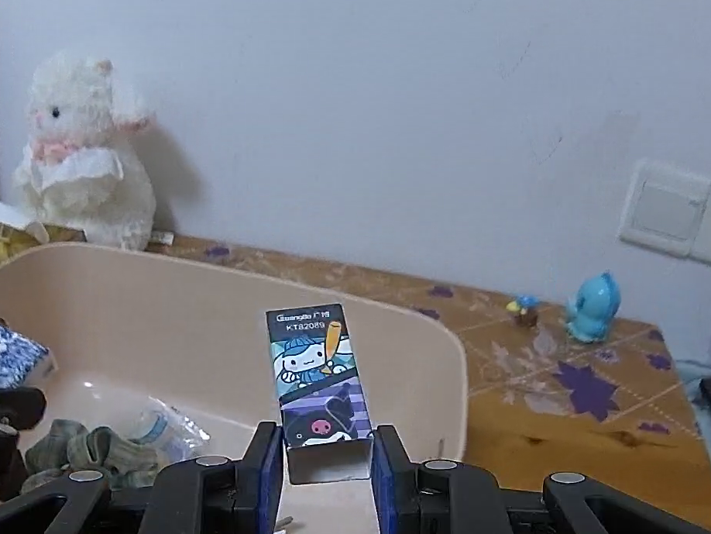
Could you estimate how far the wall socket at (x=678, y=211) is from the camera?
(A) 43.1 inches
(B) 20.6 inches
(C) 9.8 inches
(B)
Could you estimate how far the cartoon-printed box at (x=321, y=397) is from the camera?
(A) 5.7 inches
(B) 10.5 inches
(A)
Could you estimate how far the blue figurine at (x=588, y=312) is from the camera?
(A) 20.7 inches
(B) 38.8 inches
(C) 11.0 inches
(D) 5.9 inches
(A)
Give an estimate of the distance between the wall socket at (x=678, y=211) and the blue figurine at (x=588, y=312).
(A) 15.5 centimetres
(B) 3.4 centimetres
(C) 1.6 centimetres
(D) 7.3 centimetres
(A)
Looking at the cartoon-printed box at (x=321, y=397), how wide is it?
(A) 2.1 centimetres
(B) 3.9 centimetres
(A)
